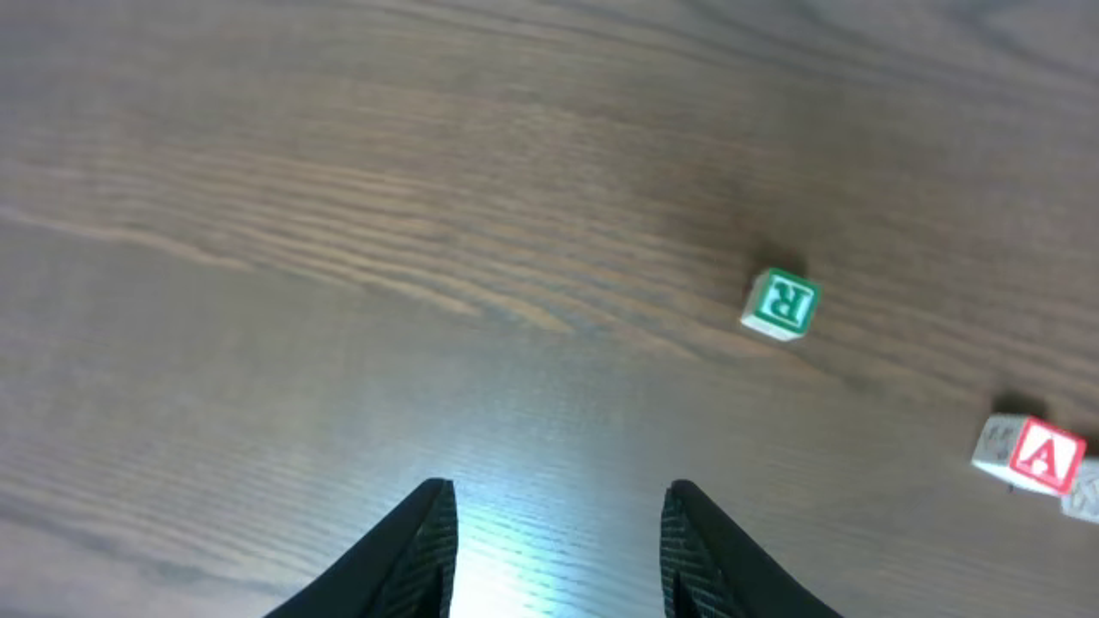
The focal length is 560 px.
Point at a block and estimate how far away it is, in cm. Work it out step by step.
Position in the image: (783, 297)
Opposite edges: (751, 294), (812, 317)
Size in the image = sqrt((812 - 751)**2 + (317 - 294)**2) = 65 px
True size ~ 3.4 cm
Distance = focal length * true size / size in the image = 560 * 3.4 / 65 = 29.3 cm
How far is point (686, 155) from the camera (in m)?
0.352
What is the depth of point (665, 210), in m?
0.348
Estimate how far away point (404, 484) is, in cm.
33.8
